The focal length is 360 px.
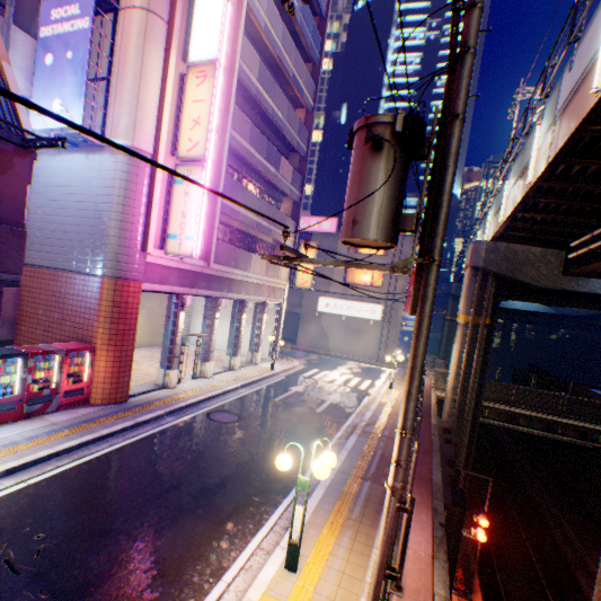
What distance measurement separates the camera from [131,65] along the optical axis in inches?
480

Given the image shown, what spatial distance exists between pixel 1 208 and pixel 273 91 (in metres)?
16.5

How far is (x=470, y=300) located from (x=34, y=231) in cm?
2139

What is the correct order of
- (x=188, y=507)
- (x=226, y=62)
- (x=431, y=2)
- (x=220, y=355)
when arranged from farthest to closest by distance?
(x=431, y=2)
(x=220, y=355)
(x=226, y=62)
(x=188, y=507)

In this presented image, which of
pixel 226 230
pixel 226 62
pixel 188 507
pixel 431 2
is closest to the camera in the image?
pixel 188 507

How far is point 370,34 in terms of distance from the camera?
2533 inches

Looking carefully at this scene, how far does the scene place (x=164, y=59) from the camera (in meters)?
12.8

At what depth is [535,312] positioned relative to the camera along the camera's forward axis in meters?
43.5

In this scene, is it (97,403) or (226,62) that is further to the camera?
(226,62)

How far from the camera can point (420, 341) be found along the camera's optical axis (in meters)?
4.79

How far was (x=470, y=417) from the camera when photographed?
20825 millimetres

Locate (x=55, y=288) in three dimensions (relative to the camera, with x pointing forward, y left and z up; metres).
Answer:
(12.97, 9.13, 0.44)

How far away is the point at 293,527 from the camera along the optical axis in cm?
612

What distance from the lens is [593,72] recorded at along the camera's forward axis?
8011 millimetres

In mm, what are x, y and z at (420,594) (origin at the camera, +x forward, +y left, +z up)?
(4763, -1599, -3962)

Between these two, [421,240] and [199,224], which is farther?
[199,224]

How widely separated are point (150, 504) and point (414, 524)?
5.47m

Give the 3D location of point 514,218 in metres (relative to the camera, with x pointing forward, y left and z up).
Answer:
(16.86, -9.50, 3.61)

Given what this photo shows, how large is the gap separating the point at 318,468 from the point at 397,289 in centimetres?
2941

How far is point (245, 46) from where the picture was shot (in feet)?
56.5

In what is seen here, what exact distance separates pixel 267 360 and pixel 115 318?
14.4m

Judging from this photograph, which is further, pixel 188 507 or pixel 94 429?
pixel 94 429

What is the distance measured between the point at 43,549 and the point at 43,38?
15.4m
